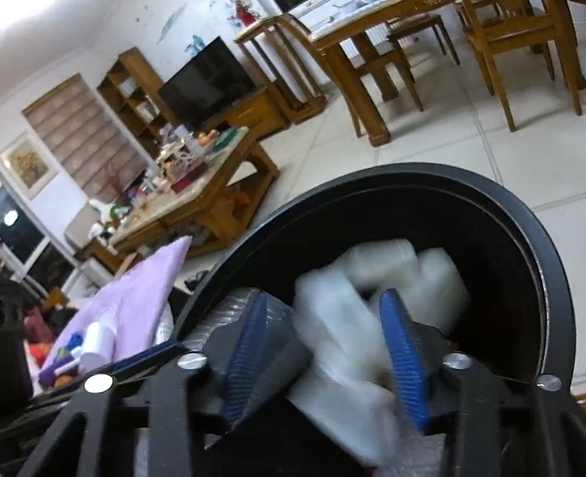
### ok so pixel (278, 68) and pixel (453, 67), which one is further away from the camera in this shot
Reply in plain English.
I think pixel (278, 68).

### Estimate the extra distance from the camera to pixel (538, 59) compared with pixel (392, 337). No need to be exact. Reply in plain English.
About 1.4 metres.

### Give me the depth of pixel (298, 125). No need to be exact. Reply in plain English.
I'd estimate 3.0 metres.

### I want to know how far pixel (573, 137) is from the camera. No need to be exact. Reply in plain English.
It's about 1.0 metres away.

